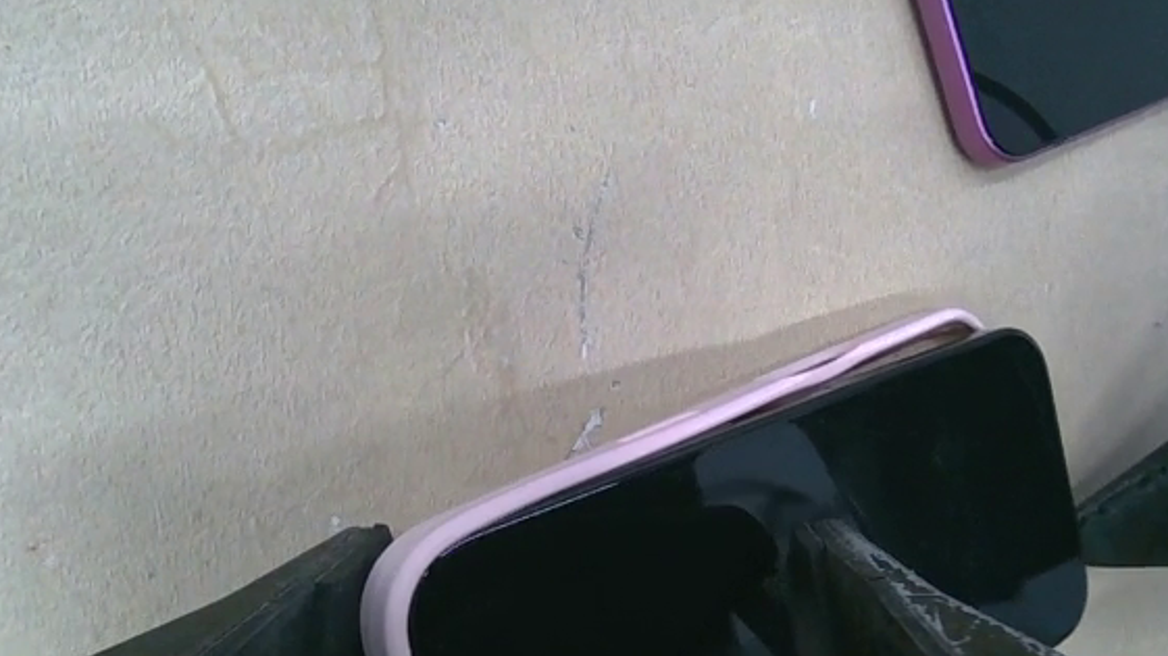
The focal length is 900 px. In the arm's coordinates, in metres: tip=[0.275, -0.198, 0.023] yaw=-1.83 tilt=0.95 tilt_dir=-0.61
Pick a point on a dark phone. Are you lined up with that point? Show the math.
Dark phone: at (600, 642)
Spot straight below the gripper: (595, 543)
Gap right in the picture ≈ -0.001 m
Gap up in the picture ≈ -0.015 m
Picture right, in the arm's axes = (cos(yaw), sin(yaw)) = (cos(-1.83), sin(-1.83)) = (-0.256, -0.967)
Picture up, in the arm's axes = (-sin(yaw), cos(yaw)) = (0.967, -0.256)
Move = gap right * picture right + gap up * picture up = -0.001 * (-0.256, -0.967) + (-0.015) * (0.967, -0.256) = (-0.014, 0.005) m
New position = tip + move = (0.275, -0.198) + (-0.014, 0.005) = (0.261, -0.193) m
Length of the move = sqrt((-0.014)^2 + 0.005^2) = 0.015 m
Lined up (within 0.02 m)? 0.015 < 0.02, so yes
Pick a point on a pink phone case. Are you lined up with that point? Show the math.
Pink phone case: at (429, 540)
Spot straight below the gripper: (595, 543)
Gap right in the picture ≈ -0.028 m
Gap up in the picture ≈ 0.002 m
Picture right, in the arm's axes = (cos(yaw), sin(yaw)) = (cos(-1.83), sin(-1.83)) = (-0.256, -0.967)
Picture up, in the arm's axes = (-sin(yaw), cos(yaw)) = (0.967, -0.256)
Move = gap right * picture right + gap up * picture up = -0.028 * (-0.256, -0.967) + 0.002 * (0.967, -0.256) = (0.009, 0.027) m
New position = tip + move = (0.275, -0.198) + (0.009, 0.027) = (0.284, -0.171) m
Length of the move = sqrt(0.009^2 + 0.027^2) = 0.028 m
Lined up (within 0.02 m)? 0.028 >= 0.02, so no
